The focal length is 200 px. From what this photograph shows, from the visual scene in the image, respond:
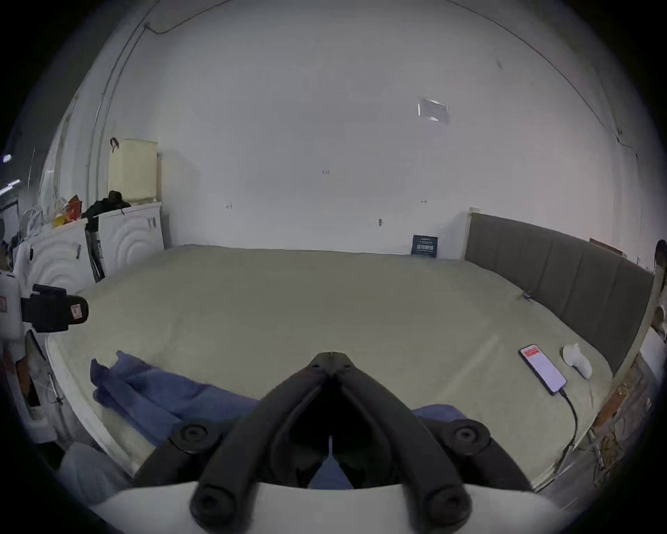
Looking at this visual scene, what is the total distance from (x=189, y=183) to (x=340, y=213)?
3.674 ft

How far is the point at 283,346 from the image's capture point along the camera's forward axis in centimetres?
37.6

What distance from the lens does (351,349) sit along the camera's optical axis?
37.9cm

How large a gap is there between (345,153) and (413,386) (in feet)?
3.73

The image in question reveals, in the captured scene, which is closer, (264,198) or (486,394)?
(486,394)

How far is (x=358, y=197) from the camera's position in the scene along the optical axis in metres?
1.10

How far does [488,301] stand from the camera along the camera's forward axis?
20.86 inches

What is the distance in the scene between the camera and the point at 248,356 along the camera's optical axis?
33.4 centimetres

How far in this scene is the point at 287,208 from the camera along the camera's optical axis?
1.14 metres

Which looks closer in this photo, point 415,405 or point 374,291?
point 415,405

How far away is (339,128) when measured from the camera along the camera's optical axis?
969 mm

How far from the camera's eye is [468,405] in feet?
0.75

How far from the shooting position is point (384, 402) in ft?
0.20

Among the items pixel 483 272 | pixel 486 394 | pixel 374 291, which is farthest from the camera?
pixel 483 272

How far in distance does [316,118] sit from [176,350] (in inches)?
49.68

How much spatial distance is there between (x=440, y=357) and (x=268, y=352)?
35.3cm

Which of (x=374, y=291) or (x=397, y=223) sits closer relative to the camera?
(x=374, y=291)

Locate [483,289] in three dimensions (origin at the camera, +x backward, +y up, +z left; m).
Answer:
(-0.618, -0.087, -0.580)

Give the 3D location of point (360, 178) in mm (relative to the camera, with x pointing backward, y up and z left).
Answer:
(-1062, 516, -157)

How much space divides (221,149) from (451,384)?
1572 mm

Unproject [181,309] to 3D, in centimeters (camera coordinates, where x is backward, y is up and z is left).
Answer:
(-44.4, -12.0, 43.2)

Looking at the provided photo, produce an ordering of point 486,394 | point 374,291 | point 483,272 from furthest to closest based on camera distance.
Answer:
point 483,272, point 374,291, point 486,394

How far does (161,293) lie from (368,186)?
1.13m
